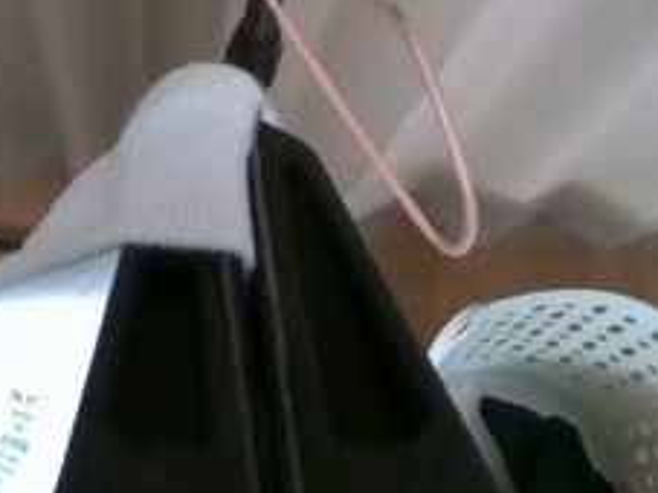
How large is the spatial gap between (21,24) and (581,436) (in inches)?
35.43

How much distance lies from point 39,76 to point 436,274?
638 millimetres

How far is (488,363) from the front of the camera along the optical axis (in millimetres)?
1321

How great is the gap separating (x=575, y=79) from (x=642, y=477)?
1.913 ft

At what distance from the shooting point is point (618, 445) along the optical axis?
1.334 meters

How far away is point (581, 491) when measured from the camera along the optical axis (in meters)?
1.251

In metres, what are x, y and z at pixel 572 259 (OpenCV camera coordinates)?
(0.345, 0.017, 1.473)

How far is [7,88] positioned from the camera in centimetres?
114.2

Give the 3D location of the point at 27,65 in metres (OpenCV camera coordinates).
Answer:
(-0.366, -0.220, 1.102)

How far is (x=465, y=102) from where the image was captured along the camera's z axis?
3.541 feet

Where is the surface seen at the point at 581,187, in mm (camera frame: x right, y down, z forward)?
(323, -80, 1325)

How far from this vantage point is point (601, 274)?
1473 mm

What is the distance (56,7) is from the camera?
87.0cm

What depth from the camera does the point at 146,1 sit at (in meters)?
0.989

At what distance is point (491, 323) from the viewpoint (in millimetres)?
1108
